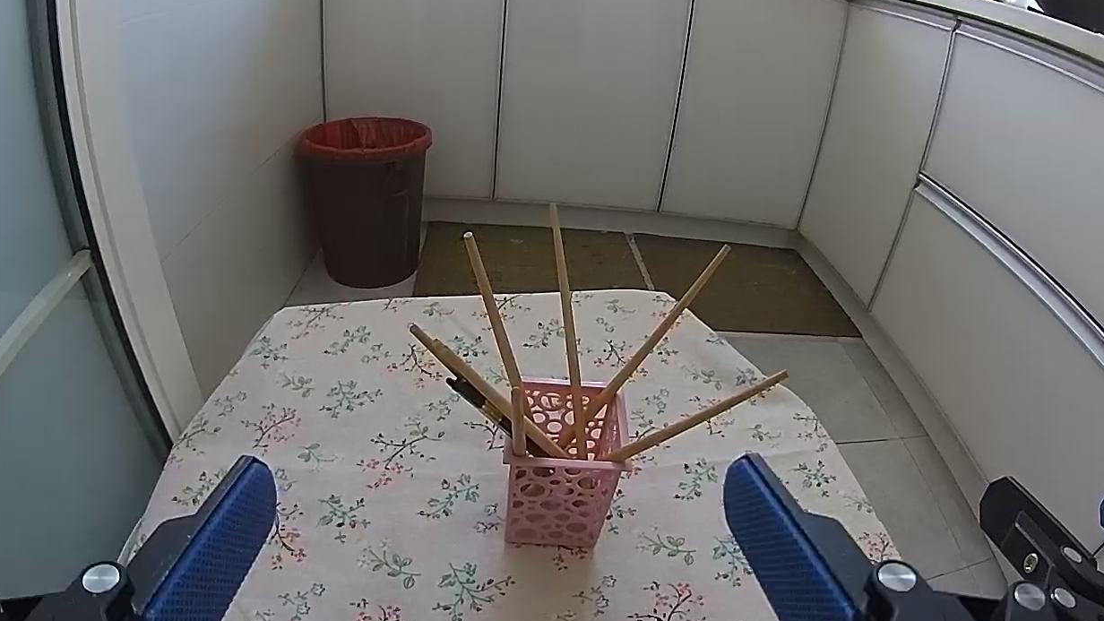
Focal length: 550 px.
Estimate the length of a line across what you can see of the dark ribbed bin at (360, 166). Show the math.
Real span ≈ 22.7 cm
Edges: (307, 202), (421, 202)
Apparent span = 421 - 307 = 114 px
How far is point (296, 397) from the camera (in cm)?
48.1
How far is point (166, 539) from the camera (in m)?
0.076
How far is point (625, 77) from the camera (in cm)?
111.5
